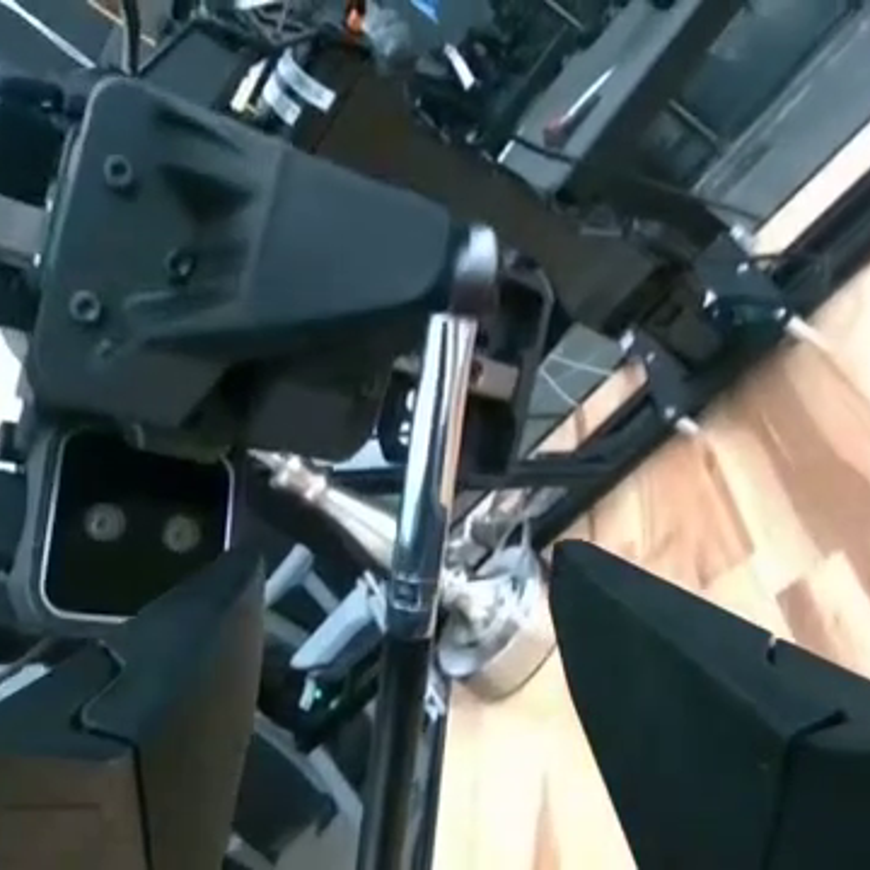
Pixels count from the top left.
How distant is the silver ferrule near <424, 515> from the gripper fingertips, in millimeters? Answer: 8
